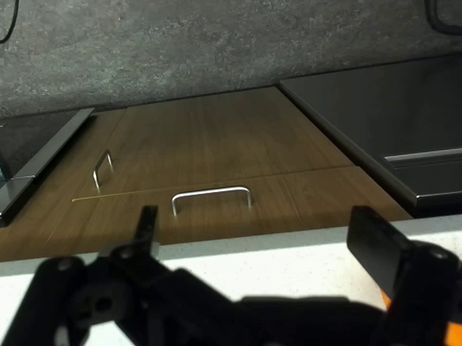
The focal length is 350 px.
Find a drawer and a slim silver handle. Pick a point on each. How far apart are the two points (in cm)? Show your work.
Drawer: pixel (301, 201), depth ≈ 46.6 cm
Slim silver handle: pixel (231, 189), depth ≈ 46.6 cm
Gap in the image plane ≈ 9.4 cm
Depth gap = 46.6 − 46.6 = 0.0 cm
Distance = √(gap in the image plane² + depth gap²) = √(9.4² + 0.0²) = 9.4 cm
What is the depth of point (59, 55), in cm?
114.8
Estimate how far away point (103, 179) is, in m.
0.623
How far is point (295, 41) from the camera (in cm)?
113.3
